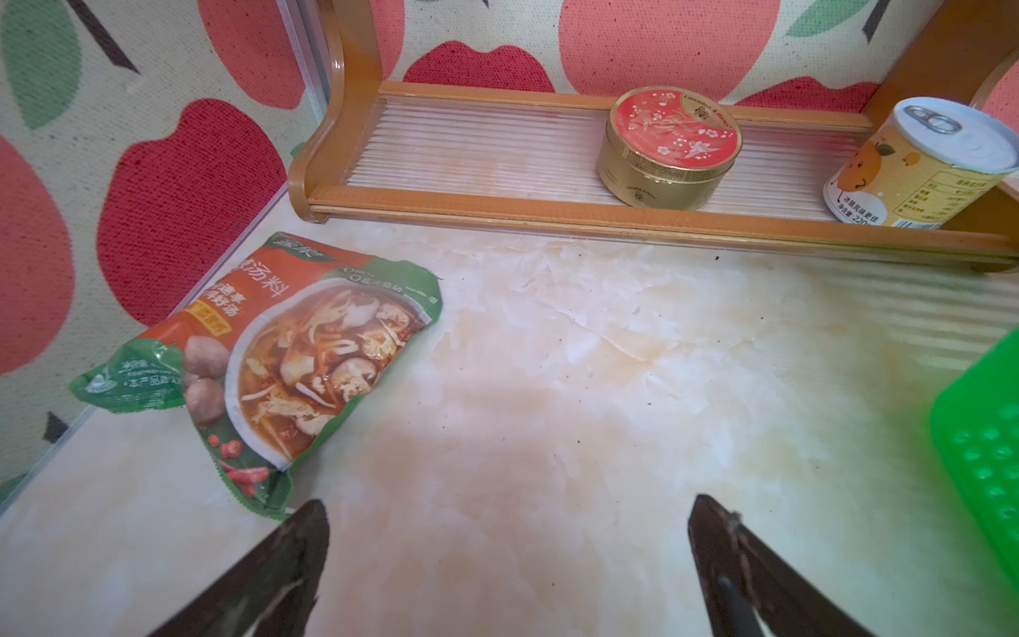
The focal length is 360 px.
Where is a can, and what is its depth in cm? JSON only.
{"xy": [674, 138], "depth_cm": 25.9}
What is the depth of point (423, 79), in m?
0.386
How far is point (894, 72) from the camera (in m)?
0.316
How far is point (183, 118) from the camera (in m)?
0.262
